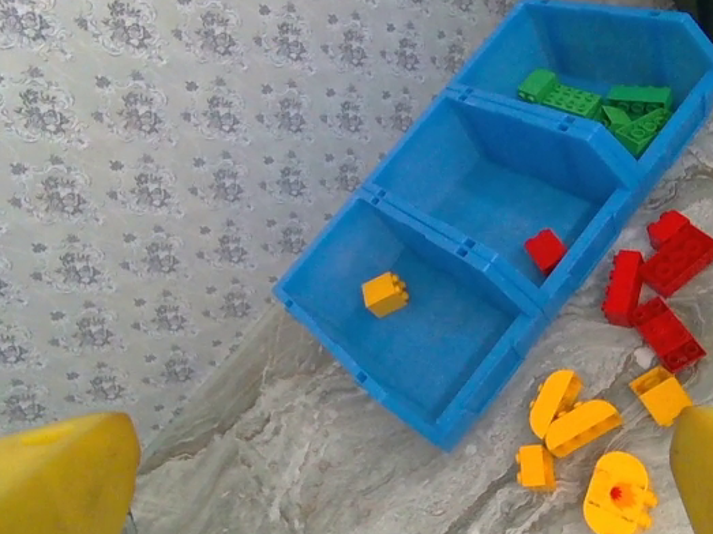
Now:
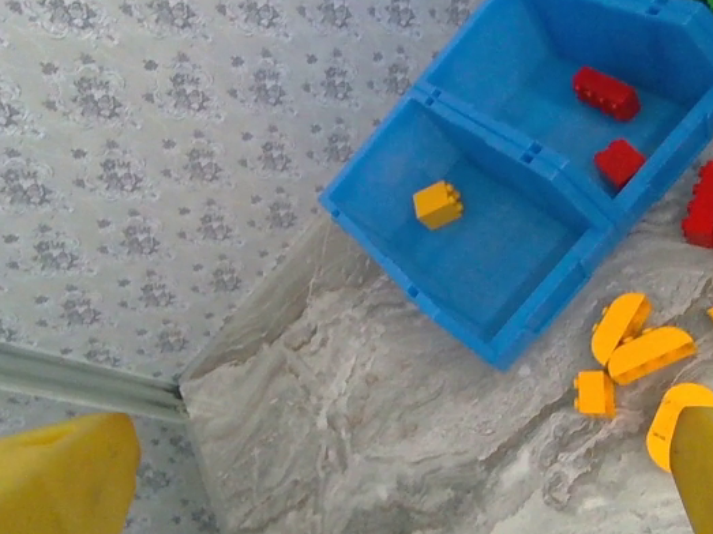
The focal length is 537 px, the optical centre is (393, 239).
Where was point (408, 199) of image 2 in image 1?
[357, 289]
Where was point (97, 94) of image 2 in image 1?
[63, 192]
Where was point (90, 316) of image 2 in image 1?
[34, 412]
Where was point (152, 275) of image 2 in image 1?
[102, 368]
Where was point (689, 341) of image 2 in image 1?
[614, 412]
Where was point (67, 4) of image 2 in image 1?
[42, 112]
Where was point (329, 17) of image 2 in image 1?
[285, 123]
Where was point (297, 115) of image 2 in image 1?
[254, 210]
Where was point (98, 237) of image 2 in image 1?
[51, 330]
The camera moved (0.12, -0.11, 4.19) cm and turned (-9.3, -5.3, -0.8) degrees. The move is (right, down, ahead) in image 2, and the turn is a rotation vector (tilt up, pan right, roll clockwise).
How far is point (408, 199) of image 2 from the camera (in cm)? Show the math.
In image 1: (357, 289)
Lens distortion: small
With the camera's turn undone = (357, 289) rotated by (9.3, 5.3, 0.8) degrees = (407, 201)
Disparity in y = 201 − 199 = 2 px, too small to triangulate
Depth ≈ 60.3 cm
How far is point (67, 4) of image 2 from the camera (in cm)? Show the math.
In image 1: (42, 112)
Lens distortion: small
With the camera's turn undone = (42, 112) rotated by (9.3, 5.3, 0.8) degrees = (95, 21)
Disparity in x = 95 − 67 = 28 px
Pixels from centre = 95 − 393 = -298 px
Depth = (focal length × move right − pixels from centre × move ahead) ÷ disparity = (537 × 0.12 − (-298) × 4.19) ÷ 28 = (64.44 − (-1248.62)) ÷ 28 = 1313.06 ÷ 28 = 46.9 cm
